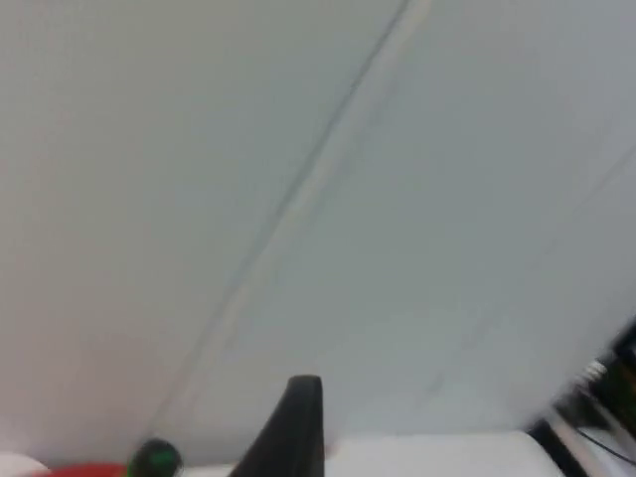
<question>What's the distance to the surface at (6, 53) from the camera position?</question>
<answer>Around 35.5 centimetres.</answer>
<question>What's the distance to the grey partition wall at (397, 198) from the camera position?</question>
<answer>Around 58.0 centimetres.</answer>
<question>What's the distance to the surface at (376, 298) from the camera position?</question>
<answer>Around 66.5 centimetres.</answer>
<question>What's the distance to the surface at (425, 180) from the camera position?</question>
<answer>Around 58.1 centimetres.</answer>
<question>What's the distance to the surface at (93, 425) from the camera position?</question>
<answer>Around 59.2 centimetres.</answer>
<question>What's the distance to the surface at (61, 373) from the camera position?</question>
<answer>Around 53.6 centimetres.</answer>
